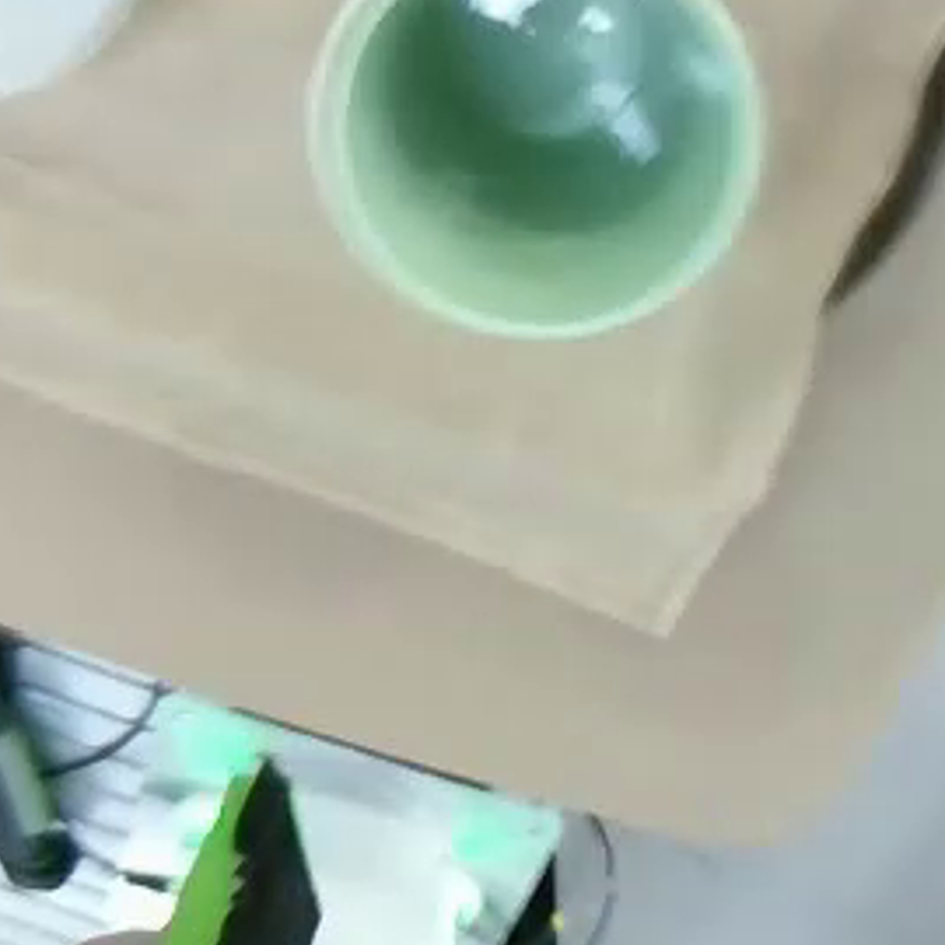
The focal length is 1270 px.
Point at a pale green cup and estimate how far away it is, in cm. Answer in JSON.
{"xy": [537, 124], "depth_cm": 40.3}
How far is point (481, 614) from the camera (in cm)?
49.5
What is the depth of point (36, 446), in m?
0.451
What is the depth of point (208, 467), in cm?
45.9
